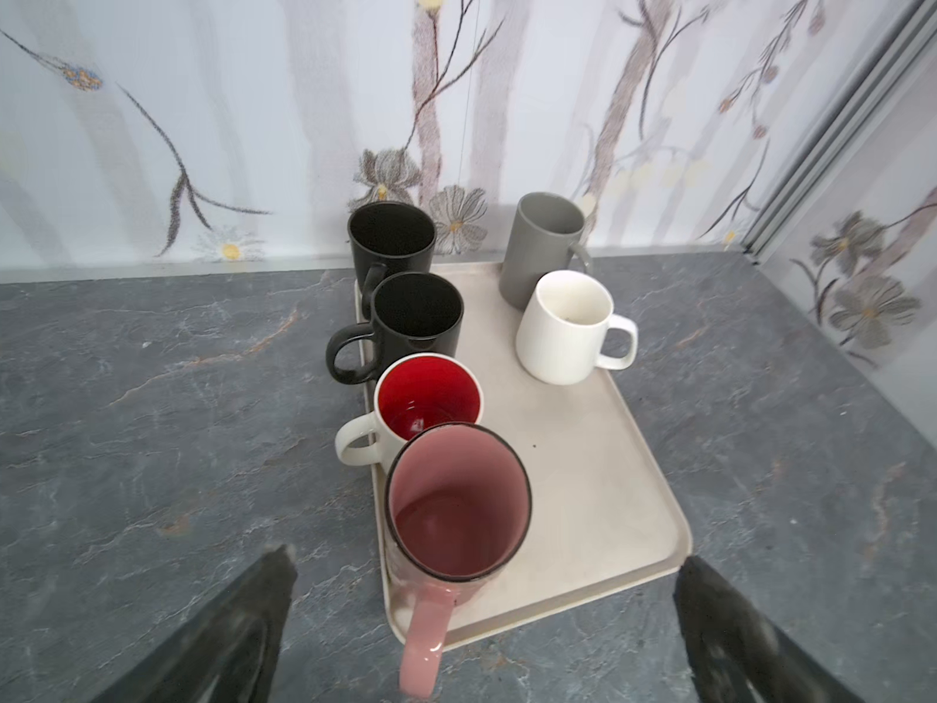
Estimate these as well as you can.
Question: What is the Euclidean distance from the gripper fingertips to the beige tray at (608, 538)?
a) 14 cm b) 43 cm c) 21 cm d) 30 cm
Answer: d)

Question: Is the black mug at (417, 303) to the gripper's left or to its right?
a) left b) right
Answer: a)

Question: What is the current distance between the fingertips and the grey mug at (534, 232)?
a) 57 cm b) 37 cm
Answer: b)

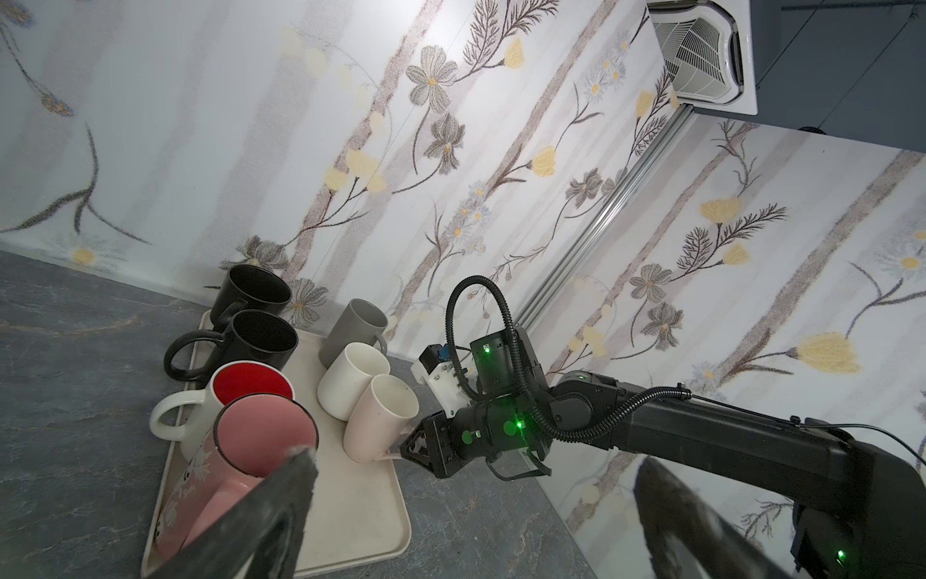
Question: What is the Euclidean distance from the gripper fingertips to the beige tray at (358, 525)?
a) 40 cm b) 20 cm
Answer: a)

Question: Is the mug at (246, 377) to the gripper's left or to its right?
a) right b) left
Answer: b)

